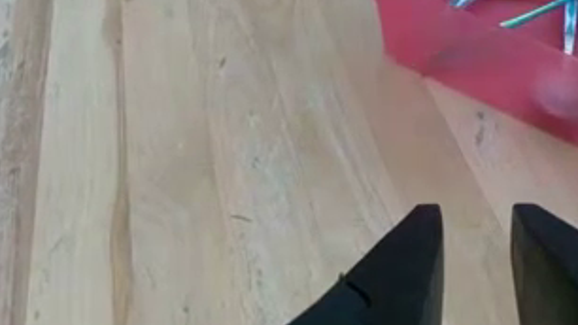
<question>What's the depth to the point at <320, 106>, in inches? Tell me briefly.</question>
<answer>The camera is separated from the point at <320, 106> by 15.3 inches.</answer>
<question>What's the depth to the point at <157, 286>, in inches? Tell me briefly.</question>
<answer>The camera is separated from the point at <157, 286> by 12.6 inches.</answer>
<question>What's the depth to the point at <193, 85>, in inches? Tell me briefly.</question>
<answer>The camera is separated from the point at <193, 85> by 16.2 inches.</answer>
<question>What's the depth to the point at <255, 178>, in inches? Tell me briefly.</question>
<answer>The camera is separated from the point at <255, 178> by 14.1 inches.</answer>
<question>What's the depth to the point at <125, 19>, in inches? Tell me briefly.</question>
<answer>The camera is separated from the point at <125, 19> by 18.2 inches.</answer>
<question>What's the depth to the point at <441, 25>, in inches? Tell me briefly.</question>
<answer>The camera is separated from the point at <441, 25> by 14.2 inches.</answer>
